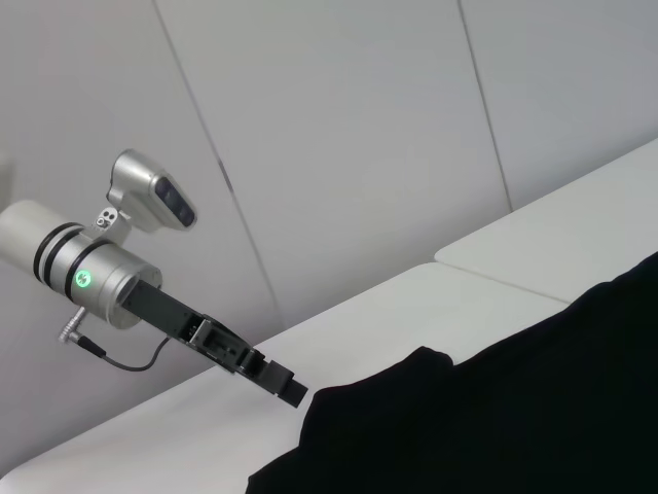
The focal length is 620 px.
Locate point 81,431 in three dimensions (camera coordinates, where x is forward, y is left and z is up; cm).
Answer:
(79.5, 32.0, -23.2)

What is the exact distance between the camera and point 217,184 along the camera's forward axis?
0.811 meters

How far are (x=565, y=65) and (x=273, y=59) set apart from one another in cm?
45.0

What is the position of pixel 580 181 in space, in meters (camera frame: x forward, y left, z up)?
(0.954, -0.373, 0.102)

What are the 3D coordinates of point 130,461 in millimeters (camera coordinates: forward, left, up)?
(625, 204, -212)

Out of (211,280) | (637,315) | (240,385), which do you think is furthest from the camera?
(211,280)

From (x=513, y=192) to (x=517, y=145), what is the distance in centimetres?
7.3

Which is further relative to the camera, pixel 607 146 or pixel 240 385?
pixel 607 146

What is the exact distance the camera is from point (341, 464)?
49.3cm

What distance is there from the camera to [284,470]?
50.9 cm

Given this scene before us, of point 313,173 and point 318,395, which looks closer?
point 318,395

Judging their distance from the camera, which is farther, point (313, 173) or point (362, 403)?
point (313, 173)

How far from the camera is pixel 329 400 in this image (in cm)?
58.3

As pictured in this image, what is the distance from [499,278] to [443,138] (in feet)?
0.863

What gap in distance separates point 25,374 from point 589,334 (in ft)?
2.077

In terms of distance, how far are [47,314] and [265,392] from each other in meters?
0.301

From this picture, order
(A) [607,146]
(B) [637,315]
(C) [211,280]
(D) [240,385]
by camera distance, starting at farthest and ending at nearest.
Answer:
(A) [607,146] > (C) [211,280] > (D) [240,385] > (B) [637,315]

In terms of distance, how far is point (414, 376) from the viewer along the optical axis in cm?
58.2

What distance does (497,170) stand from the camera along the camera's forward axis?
94.8 cm

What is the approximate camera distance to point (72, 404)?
0.799 m

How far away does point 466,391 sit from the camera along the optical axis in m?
0.535

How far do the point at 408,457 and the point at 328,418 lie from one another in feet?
0.328

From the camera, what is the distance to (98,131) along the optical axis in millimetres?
750
